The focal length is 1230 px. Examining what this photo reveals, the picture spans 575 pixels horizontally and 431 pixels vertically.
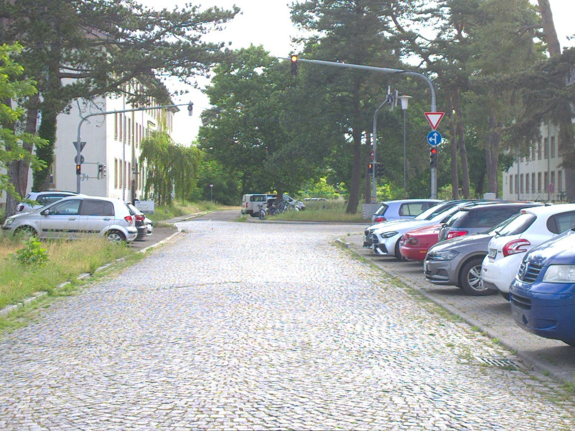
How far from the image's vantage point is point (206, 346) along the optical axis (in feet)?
41.0

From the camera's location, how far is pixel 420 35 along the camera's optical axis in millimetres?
73439

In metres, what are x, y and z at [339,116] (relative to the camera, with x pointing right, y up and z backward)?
(3.16, 6.00, -75.48)

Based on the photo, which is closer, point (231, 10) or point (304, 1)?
point (231, 10)

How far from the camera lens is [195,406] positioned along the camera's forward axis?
352 inches

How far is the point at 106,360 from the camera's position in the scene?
37.8 feet

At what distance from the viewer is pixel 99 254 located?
90.8 ft

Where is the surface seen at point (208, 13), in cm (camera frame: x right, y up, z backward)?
(-354, 900, -5509)

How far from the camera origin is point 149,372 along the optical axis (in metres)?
10.6

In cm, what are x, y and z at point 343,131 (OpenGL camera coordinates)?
(341, 511, -7527)

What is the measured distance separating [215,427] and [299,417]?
705 millimetres

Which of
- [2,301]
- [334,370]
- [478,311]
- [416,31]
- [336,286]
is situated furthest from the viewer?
[416,31]

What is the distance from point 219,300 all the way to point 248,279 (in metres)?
4.27

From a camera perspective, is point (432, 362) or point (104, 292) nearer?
point (432, 362)

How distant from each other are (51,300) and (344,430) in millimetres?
11004

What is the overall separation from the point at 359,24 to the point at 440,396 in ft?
221

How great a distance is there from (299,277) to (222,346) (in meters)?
10.4

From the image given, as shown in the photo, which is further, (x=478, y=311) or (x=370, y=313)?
(x=478, y=311)

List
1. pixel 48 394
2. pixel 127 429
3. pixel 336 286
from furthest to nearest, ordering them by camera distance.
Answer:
pixel 336 286
pixel 48 394
pixel 127 429

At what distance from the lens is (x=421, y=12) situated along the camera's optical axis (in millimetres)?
74272

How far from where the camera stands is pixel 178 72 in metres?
52.6

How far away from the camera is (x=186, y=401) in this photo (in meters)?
9.05

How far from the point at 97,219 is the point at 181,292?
15.7 m
